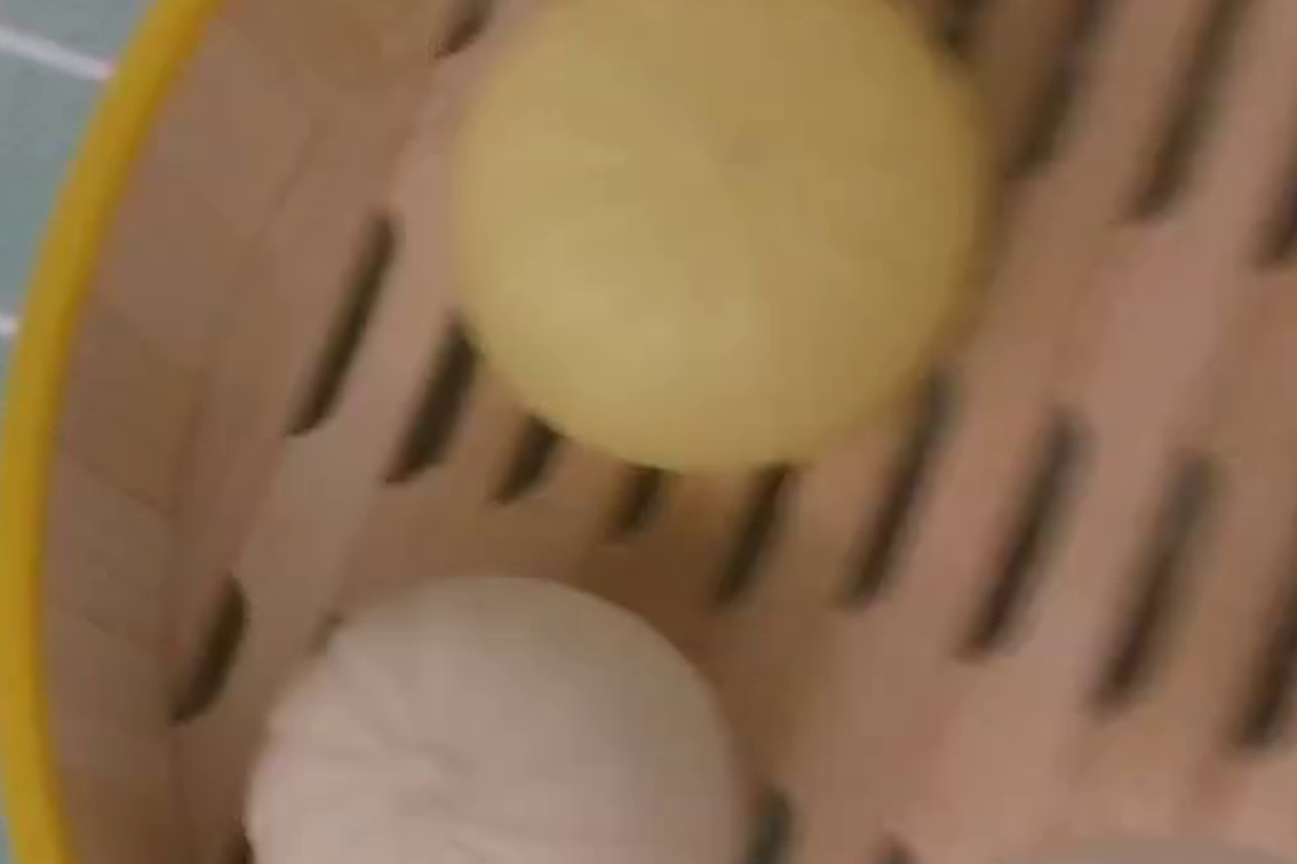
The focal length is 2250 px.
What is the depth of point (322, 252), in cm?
26.8
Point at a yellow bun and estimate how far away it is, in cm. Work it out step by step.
Pixel: (718, 135)
Opposite edges: (456, 205), (987, 205)
Apparent size = 987 − 456 = 531 px
True size ≈ 5.4 cm
Distance from the camera = focal length × true size / apparent size = 2250 × 5.4 / 531 = 22.9 cm
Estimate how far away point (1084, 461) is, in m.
0.237
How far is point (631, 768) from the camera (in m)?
0.217
